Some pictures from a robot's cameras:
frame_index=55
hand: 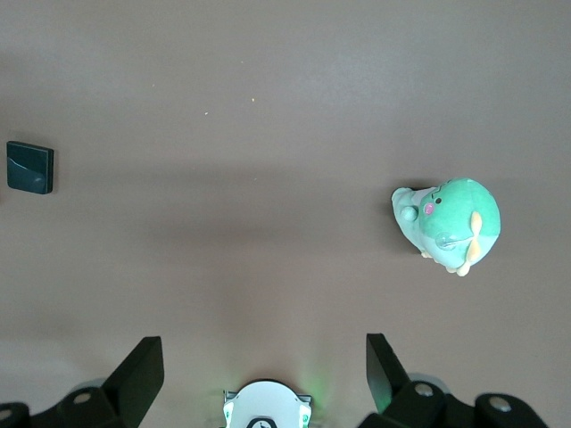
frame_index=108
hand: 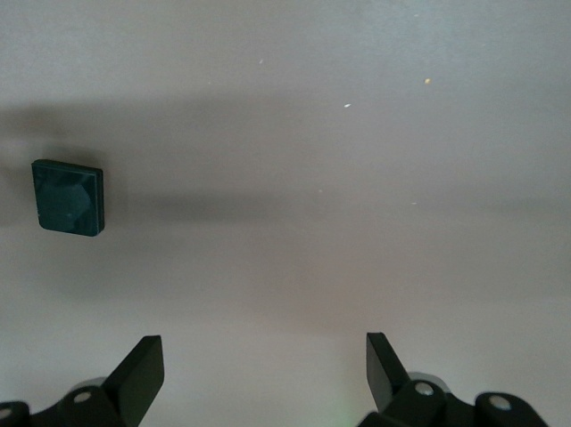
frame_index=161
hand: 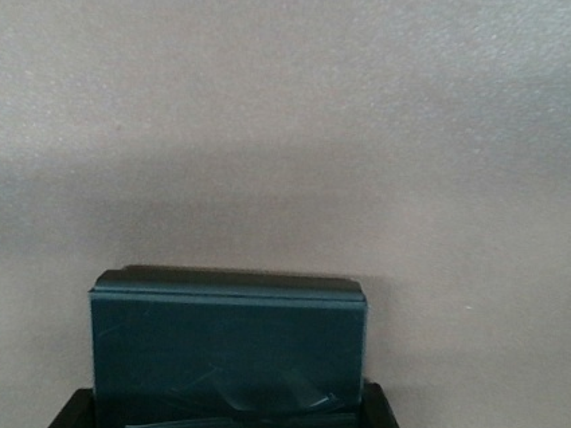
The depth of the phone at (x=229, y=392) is 5.3 inches.
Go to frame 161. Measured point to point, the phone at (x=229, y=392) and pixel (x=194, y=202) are 2.0 inches apart.
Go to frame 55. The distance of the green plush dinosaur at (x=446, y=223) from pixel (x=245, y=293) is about 15.5 inches.
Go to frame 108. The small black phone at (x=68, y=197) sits 15.6 inches from the camera.
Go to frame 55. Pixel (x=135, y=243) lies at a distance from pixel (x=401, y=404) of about 25.3 inches.
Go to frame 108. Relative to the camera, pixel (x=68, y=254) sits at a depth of 17.5 inches.
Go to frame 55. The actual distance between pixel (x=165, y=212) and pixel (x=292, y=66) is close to 13.4 inches.
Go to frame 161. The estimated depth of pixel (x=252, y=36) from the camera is 5.3 inches.
